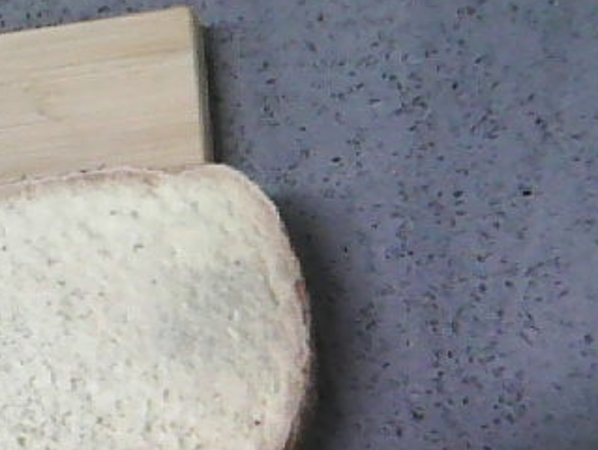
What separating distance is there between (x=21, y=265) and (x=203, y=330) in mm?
57

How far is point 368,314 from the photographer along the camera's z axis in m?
0.272

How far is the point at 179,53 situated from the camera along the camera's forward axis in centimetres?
30.5

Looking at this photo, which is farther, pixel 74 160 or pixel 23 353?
pixel 74 160

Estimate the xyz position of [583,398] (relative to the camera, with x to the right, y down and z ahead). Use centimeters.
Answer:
(7.8, 4.8, 25.3)

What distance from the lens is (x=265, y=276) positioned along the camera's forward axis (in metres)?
0.243

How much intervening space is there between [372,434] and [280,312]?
47mm

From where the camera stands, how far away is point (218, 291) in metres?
0.243

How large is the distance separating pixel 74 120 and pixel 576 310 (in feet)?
0.543

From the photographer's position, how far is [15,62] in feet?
1.022

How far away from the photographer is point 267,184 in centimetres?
29.8

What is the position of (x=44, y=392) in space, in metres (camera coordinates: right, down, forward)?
(-0.066, 0.044, 0.237)

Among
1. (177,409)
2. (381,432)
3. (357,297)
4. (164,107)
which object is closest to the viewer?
(177,409)

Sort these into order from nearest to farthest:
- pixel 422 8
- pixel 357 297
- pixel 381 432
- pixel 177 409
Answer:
1. pixel 177 409
2. pixel 381 432
3. pixel 357 297
4. pixel 422 8

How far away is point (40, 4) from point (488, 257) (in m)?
0.190

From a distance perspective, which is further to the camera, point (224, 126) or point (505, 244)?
point (224, 126)

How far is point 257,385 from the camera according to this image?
9.03 inches

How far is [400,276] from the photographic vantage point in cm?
27.7

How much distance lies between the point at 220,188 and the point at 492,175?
8.9cm

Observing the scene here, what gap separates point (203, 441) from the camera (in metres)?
0.224

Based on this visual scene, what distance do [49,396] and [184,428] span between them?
3.8 cm

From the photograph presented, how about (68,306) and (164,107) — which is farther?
(164,107)

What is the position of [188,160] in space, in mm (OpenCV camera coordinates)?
(-34, -20, 285)
